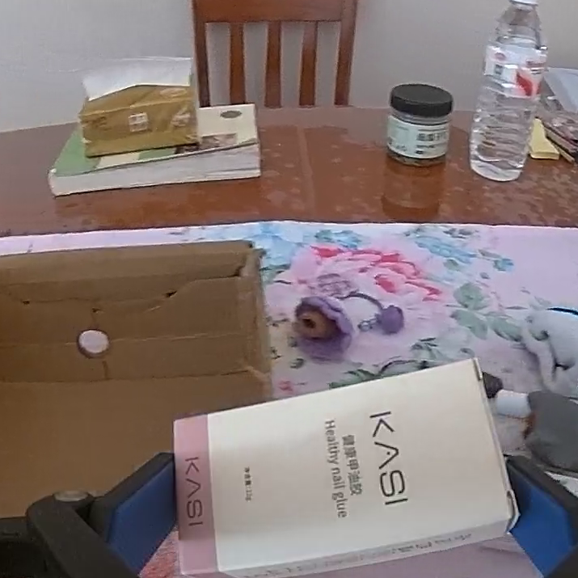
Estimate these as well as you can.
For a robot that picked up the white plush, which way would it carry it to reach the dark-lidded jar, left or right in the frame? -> Left.
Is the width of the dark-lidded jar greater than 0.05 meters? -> Yep.
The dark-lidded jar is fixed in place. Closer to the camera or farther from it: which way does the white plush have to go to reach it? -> Farther.
